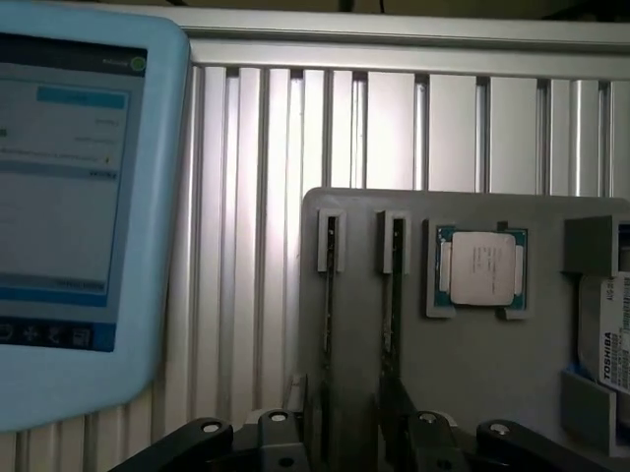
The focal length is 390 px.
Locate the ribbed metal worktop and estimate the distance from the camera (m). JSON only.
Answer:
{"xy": [255, 197], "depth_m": 0.243}

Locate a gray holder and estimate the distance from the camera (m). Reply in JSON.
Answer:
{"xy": [472, 394], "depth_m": 0.234}

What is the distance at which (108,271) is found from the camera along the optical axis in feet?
0.676

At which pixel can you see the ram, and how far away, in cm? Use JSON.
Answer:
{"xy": [394, 306], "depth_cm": 21.6}

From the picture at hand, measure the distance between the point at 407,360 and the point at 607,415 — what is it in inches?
4.10

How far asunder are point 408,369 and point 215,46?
23.4cm

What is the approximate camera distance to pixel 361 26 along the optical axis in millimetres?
243

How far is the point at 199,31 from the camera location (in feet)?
0.798

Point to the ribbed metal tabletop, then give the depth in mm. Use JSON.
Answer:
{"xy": [255, 246], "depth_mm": 242}

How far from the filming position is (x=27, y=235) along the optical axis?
20.6 centimetres

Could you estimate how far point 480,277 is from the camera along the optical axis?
0.730 feet

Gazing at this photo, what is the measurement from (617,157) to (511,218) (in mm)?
87

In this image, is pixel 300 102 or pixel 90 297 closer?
pixel 90 297

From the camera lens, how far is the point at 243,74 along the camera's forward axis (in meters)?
0.243

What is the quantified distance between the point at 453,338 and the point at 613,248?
97 mm

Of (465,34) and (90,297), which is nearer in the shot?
(90,297)

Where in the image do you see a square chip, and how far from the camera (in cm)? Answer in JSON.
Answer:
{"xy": [482, 268], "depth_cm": 22.3}

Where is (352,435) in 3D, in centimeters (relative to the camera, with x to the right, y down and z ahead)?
(2.3, 11.7, 23.2)

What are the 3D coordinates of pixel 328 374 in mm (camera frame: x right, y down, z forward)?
(8, 80, 233)

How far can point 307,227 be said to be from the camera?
23.6cm

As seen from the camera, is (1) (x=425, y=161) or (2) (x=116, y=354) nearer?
(2) (x=116, y=354)

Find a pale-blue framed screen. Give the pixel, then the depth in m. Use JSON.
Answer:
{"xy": [80, 197], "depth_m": 0.208}

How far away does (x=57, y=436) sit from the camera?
9.31 inches
